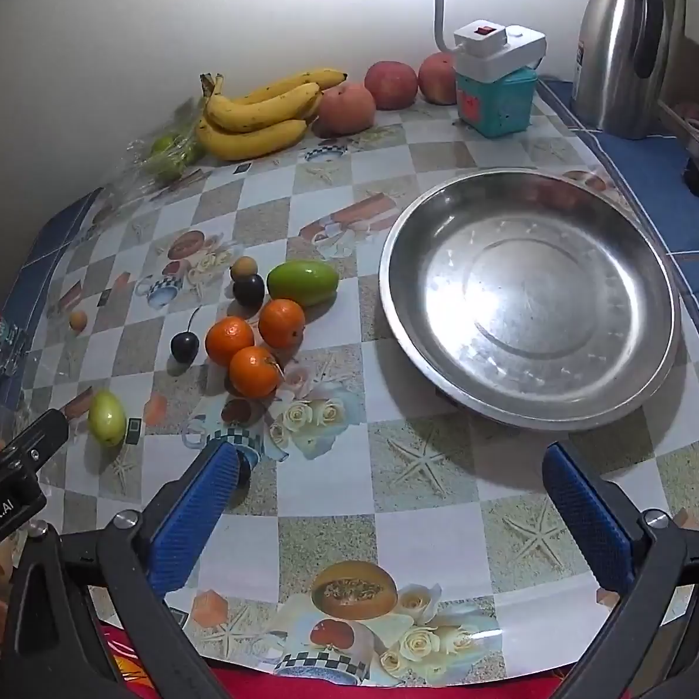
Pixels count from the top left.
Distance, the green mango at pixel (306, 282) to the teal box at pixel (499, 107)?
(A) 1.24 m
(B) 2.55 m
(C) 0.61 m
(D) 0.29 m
(D)
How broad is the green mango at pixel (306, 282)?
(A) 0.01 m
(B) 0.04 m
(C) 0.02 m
(B)
